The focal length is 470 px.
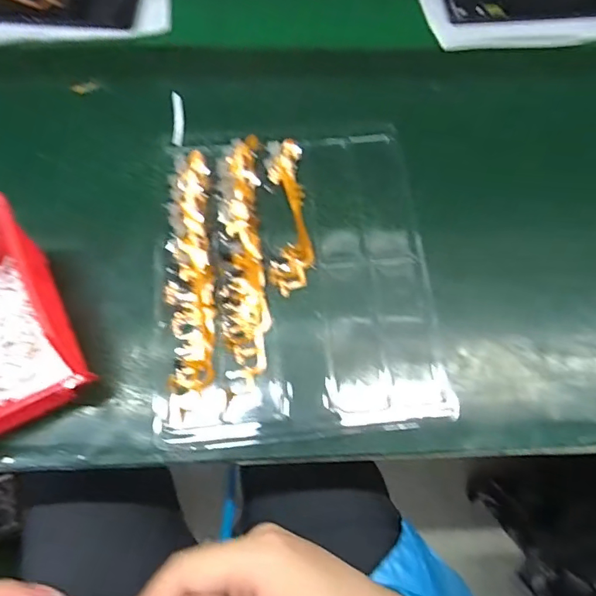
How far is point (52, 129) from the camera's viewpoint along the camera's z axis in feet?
1.435

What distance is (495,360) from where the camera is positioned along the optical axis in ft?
1.228

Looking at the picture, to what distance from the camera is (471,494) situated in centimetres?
101.8

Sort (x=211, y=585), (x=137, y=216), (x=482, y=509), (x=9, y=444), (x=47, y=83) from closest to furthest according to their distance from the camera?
1. (x=211, y=585)
2. (x=9, y=444)
3. (x=137, y=216)
4. (x=47, y=83)
5. (x=482, y=509)

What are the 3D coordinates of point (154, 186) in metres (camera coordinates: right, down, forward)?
(-0.127, -0.099, 0.415)

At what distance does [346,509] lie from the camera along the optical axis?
477 millimetres

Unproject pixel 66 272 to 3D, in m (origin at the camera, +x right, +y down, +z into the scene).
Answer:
(-0.189, -0.021, 0.382)

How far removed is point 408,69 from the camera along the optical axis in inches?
18.71

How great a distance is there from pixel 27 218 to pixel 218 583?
1.114 feet

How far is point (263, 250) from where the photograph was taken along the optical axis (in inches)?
15.31

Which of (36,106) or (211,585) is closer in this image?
(211,585)

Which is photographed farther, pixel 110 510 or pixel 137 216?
pixel 110 510

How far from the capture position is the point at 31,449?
0.340 meters

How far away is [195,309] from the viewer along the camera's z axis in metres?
0.370

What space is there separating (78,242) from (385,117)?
11.90 inches

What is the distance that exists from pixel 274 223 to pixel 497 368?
217mm

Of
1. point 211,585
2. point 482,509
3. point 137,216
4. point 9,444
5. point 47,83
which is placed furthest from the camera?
point 482,509

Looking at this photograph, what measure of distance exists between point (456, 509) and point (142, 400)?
878 millimetres

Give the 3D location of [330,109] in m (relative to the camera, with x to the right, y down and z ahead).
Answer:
(0.031, -0.181, 0.451)

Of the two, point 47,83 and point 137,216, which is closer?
point 137,216

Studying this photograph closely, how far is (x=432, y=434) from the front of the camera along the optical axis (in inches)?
13.73

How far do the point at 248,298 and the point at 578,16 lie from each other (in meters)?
0.518

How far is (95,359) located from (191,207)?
0.480 ft
